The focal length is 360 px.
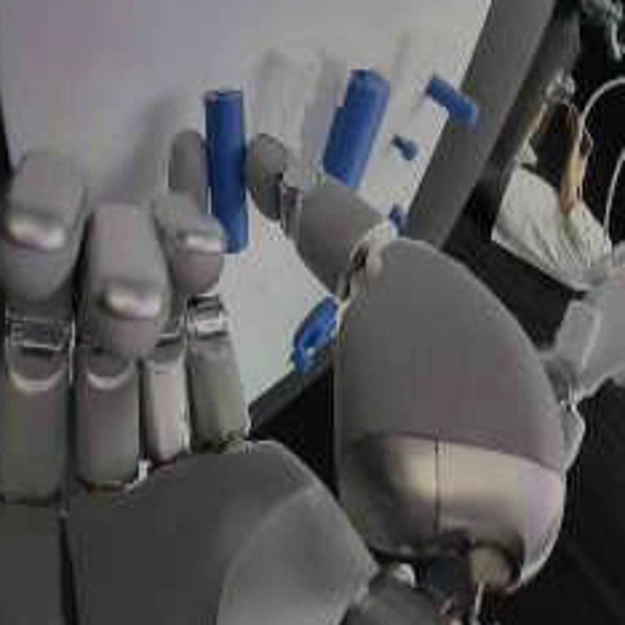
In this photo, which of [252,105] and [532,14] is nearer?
[252,105]

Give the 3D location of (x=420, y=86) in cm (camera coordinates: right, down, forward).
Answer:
(8.9, -13.7, 25.2)

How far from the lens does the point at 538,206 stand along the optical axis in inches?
53.23

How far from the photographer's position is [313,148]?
0.197m

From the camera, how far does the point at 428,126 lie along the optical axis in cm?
31.6

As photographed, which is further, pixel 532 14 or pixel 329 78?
pixel 532 14

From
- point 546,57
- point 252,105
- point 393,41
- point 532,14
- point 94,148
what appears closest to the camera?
point 94,148

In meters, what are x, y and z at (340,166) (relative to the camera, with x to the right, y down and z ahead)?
(0.016, -0.061, 0.182)

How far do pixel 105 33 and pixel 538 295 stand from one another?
6.857 ft

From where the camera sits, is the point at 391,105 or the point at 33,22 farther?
the point at 391,105

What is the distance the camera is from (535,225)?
53.97 inches

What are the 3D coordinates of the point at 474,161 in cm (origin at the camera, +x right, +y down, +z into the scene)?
(29.8, -20.6, 59.4)

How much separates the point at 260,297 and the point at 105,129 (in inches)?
6.38

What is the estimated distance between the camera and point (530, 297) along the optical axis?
5.624ft

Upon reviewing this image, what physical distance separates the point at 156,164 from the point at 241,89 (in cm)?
4.5

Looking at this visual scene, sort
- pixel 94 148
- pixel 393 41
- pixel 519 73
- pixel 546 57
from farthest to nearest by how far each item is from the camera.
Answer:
pixel 546 57 > pixel 519 73 > pixel 393 41 > pixel 94 148

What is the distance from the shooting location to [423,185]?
1.388 ft

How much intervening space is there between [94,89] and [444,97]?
241mm

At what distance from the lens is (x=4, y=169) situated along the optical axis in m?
0.084

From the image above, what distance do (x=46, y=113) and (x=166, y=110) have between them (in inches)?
1.80

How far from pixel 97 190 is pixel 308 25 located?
0.357ft

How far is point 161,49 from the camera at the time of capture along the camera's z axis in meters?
0.100

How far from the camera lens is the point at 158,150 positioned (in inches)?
4.92
